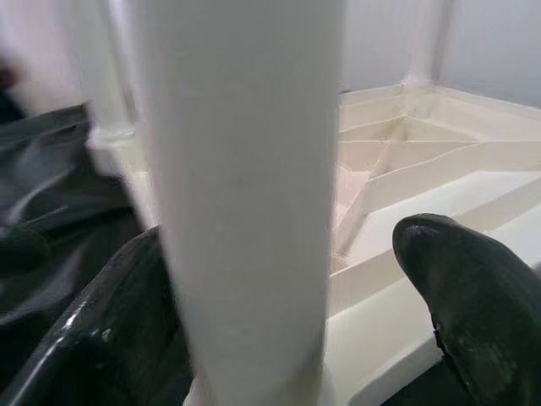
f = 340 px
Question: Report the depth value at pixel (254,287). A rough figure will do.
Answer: 6 centimetres

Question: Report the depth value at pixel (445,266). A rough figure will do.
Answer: 7 centimetres

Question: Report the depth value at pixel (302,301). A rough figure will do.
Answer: 7 centimetres

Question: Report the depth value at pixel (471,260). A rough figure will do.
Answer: 7 centimetres

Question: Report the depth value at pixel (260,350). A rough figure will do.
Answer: 7 centimetres

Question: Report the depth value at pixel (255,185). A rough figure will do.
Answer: 6 centimetres

